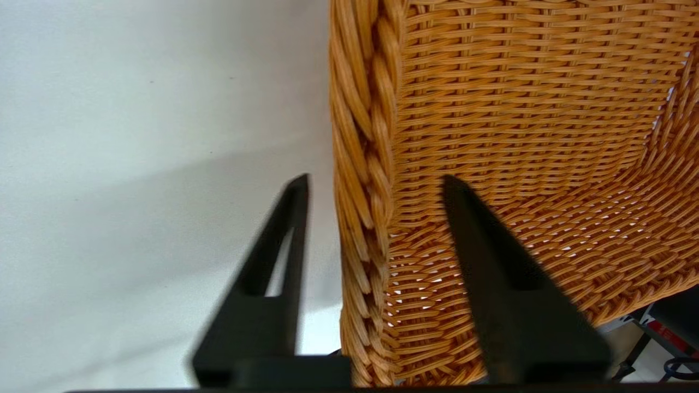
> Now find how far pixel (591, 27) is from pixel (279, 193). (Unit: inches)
About 7.7 inches, straight-line.
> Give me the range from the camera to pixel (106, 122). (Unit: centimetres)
Maybe 13.7 centimetres.
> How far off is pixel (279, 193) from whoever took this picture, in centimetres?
About 18.2 centimetres.
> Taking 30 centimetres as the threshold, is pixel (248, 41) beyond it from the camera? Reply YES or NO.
NO
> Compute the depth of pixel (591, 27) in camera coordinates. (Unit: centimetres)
Roughly 19.6 centimetres.
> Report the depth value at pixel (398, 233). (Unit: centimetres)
Maybe 22.0 centimetres.
